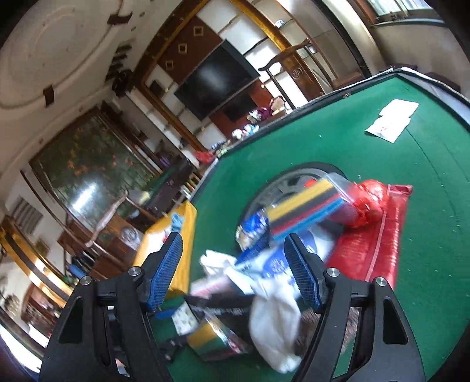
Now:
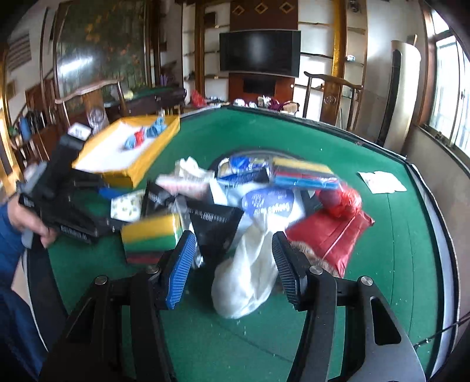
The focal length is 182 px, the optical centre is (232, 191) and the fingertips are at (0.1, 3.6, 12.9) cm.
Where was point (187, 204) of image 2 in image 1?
[218, 305]
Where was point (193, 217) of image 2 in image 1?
[227, 315]
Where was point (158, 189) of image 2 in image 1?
[195, 299]
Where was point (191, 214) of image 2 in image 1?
[225, 314]
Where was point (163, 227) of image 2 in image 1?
[208, 334]
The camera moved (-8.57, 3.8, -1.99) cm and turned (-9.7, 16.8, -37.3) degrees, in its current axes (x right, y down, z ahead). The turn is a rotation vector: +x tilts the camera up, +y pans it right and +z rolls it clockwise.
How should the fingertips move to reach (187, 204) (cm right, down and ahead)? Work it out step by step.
Same point in image 1: (218, 305)
Lens distortion: too large to triangulate
Estimated depth ≈ 18.9 cm
Right of the camera = (x - centre x) × depth / focal length = (187 - 232) × 18.9 / 182 = -4.7 cm
Down from the camera = (y - centre y) × depth / focal length = (204 - 191) × 18.9 / 182 = 1.3 cm
Offset = (right, down, depth) - fingertips = (-4.7, 1.3, 18.9) - (0.1, 3.6, 12.9) = (-4.8, -2.3, 6.0) cm
Would closing now pinch that exact spot? no
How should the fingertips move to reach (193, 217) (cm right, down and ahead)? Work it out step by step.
Same point in image 1: (227, 315)
Lens distortion: too large to triangulate
Estimated depth ≈ 18.2 cm
Right of the camera = (x - centre x) × depth / focal length = (193 - 232) × 18.2 / 182 = -3.9 cm
Down from the camera = (y - centre y) × depth / focal length = (217 - 191) × 18.2 / 182 = 2.6 cm
Offset = (right, down, depth) - fingertips = (-3.9, 2.6, 18.2) - (0.1, 3.6, 12.9) = (-4.0, -1.0, 5.3) cm
Would closing now pinch that exact spot? no
